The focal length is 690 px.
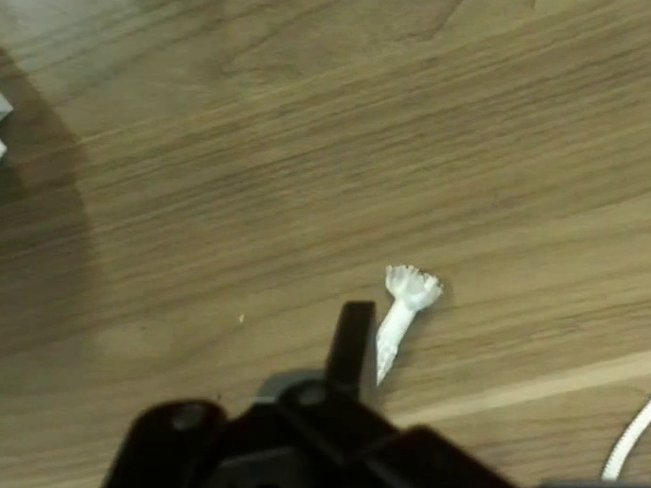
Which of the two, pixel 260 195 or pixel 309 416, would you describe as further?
pixel 260 195

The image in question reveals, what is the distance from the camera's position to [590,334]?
1.040 ft

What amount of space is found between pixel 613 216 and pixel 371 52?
13.3 centimetres

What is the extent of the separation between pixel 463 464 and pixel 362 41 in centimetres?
25.0

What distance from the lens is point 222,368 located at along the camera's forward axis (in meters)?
0.365

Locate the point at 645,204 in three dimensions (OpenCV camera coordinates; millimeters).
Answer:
(145, -18, 297)

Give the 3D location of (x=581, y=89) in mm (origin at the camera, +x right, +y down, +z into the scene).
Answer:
(112, -68, 292)

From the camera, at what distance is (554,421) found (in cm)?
33.1

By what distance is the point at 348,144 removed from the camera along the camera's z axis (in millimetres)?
322

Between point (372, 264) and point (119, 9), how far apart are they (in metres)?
0.163

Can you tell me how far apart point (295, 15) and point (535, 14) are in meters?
0.106

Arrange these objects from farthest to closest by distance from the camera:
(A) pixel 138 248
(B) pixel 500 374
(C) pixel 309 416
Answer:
(A) pixel 138 248, (B) pixel 500 374, (C) pixel 309 416

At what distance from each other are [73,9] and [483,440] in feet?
0.923

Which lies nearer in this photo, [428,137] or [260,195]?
[428,137]

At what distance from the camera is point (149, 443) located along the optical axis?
0.107 metres

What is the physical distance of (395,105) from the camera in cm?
31.3

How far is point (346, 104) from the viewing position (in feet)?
1.043

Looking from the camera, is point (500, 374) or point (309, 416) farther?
point (500, 374)

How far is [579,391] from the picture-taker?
32.5cm

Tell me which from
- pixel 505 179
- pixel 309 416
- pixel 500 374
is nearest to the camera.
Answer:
pixel 309 416

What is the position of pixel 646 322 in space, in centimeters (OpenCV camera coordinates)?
(15.1, 3.8, 30.9)

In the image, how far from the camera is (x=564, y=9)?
0.286 metres

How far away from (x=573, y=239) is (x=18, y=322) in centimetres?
28.3
